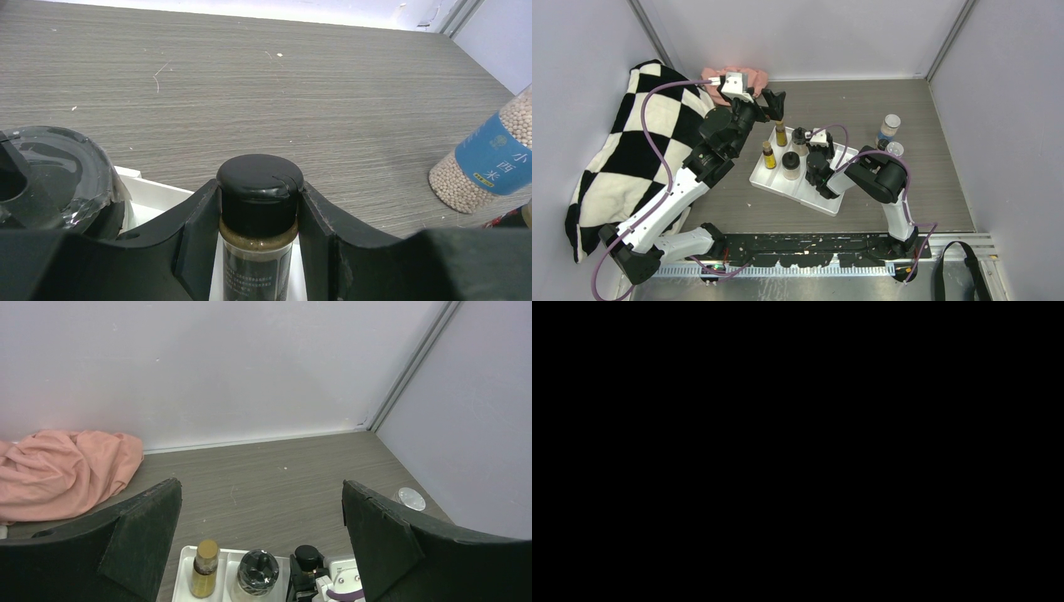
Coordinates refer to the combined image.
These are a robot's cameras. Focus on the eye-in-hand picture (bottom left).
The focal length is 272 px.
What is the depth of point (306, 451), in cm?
79.5
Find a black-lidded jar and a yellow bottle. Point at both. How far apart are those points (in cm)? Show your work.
Black-lidded jar: at (257, 572), depth ≈ 40.5 cm
Yellow bottle: at (204, 567), depth ≈ 38.4 cm
Difference in the image plane ≈ 7.7 cm
Depth difference = 40.5 − 38.4 = 2.1 cm
Straight-line distance = √(difference in the image plane² + depth difference²) = √(7.7² + 2.1²) = 8.0 cm
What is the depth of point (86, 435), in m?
0.54
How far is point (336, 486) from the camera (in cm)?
72.0
